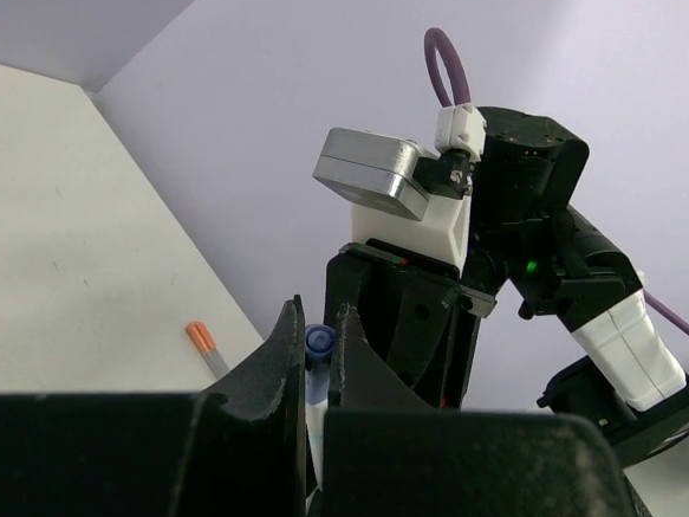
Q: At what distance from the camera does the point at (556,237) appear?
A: approximately 280mm
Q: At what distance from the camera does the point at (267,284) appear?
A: approximately 822mm
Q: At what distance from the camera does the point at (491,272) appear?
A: approximately 275mm
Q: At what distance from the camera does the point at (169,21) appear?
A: approximately 764mm
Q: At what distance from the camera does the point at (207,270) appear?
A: approximately 763mm
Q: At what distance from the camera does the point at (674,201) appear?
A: approximately 706mm
